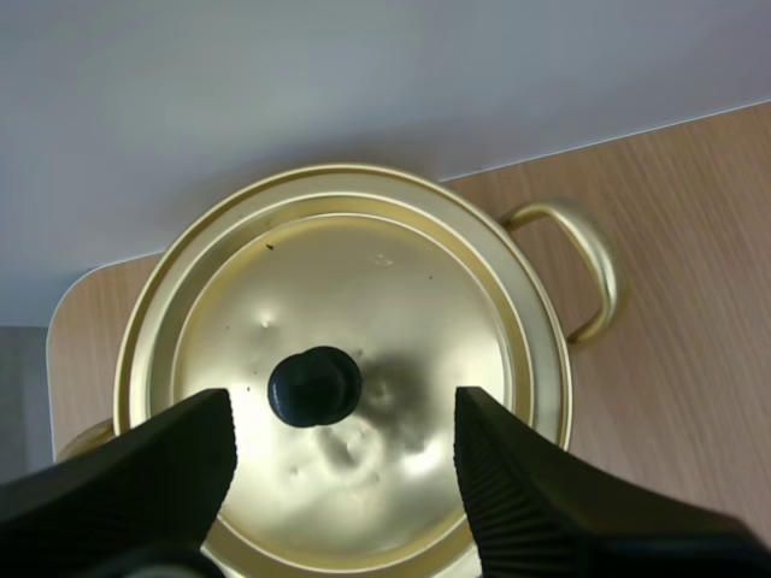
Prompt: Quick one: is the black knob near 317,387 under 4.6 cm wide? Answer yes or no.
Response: yes

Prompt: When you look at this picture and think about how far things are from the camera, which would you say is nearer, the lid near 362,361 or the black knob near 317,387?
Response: the black knob

